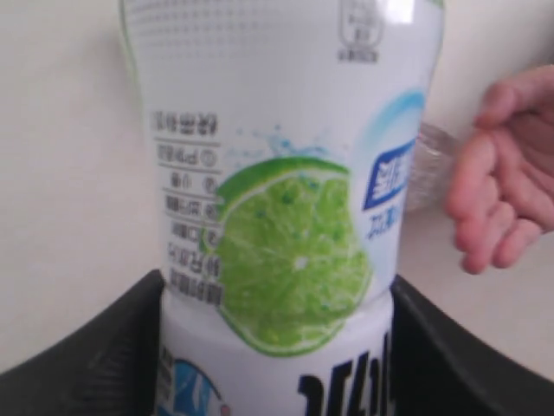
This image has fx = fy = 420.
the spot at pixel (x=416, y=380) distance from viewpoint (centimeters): 9
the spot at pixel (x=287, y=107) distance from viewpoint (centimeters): 7
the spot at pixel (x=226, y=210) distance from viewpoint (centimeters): 7
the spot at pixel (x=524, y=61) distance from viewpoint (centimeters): 38
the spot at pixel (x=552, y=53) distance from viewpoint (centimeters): 38
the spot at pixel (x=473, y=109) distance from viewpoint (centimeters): 36
